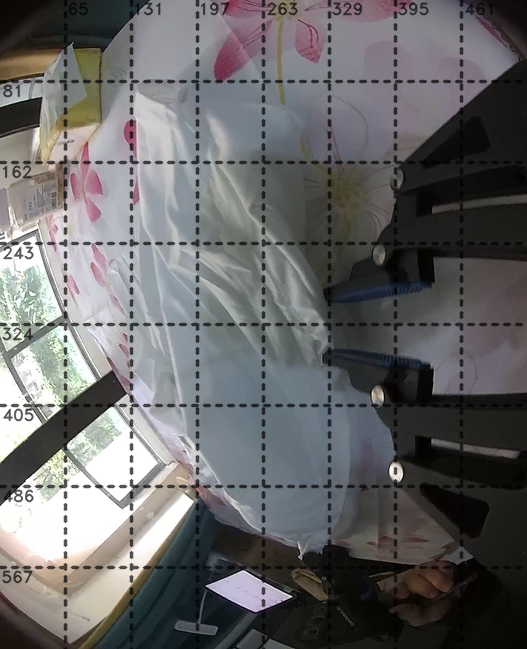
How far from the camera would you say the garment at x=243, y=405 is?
approx. 149 mm

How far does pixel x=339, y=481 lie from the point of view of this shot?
approx. 163 mm

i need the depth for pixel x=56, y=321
approx. 1370 mm

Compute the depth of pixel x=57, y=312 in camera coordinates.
approx. 1386 mm

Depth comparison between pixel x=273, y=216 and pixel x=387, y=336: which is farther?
pixel x=387, y=336

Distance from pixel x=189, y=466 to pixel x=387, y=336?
approx. 563 mm

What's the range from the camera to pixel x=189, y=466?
approx. 506 mm

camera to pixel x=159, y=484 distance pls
approx. 1687 mm

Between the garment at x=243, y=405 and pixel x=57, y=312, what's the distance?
approx. 2012 mm

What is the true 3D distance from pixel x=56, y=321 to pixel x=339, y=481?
approx. 2052 mm

